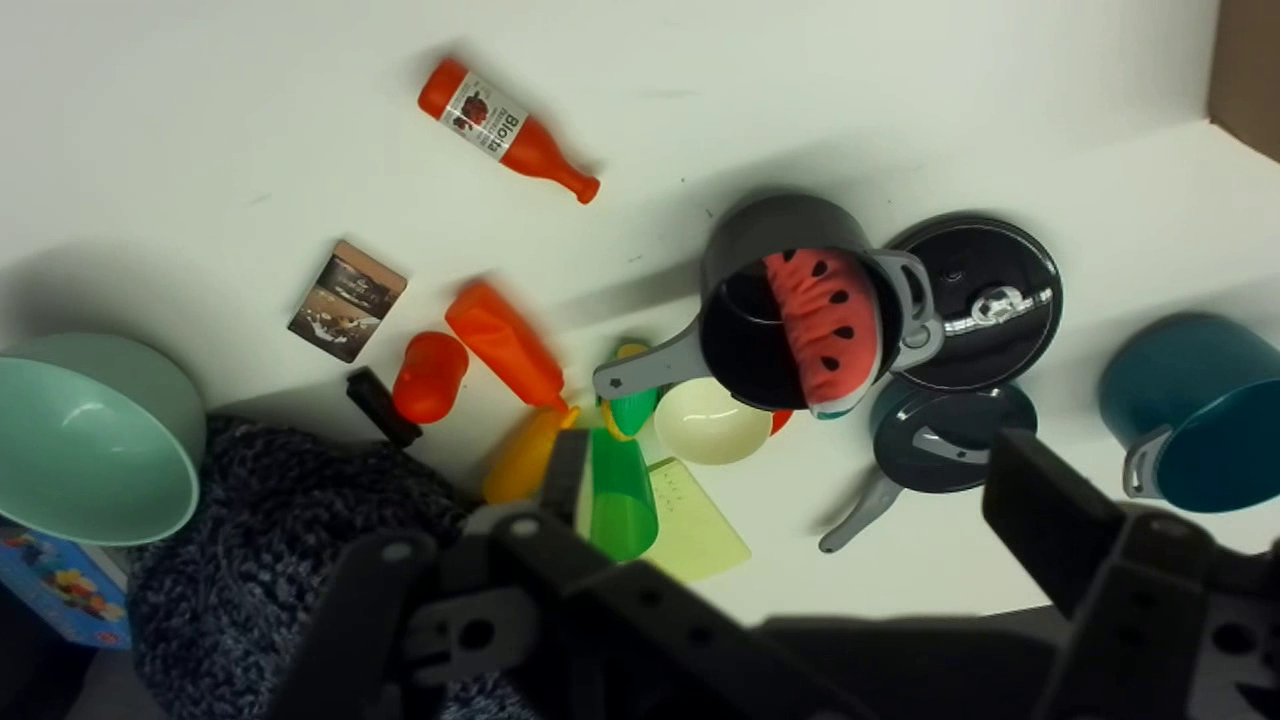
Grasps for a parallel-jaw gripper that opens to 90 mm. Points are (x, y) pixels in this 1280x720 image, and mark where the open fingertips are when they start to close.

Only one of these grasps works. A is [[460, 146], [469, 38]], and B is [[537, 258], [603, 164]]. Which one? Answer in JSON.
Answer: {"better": "A", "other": "off_balance"}

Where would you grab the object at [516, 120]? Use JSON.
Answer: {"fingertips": [[495, 186], [565, 82]]}

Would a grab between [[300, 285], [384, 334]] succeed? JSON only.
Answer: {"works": true}

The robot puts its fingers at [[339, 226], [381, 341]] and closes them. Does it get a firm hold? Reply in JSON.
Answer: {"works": false, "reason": "blocked"}

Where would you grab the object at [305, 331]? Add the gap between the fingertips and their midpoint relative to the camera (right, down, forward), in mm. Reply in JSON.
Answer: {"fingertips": [[302, 272], [395, 327]], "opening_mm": 69, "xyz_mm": [-200, -42, 499]}

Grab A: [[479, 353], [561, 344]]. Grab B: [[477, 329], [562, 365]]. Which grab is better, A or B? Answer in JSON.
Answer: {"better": "A", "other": "too_narrow"}

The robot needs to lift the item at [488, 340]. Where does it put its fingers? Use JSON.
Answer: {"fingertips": [[498, 385], [573, 340]]}

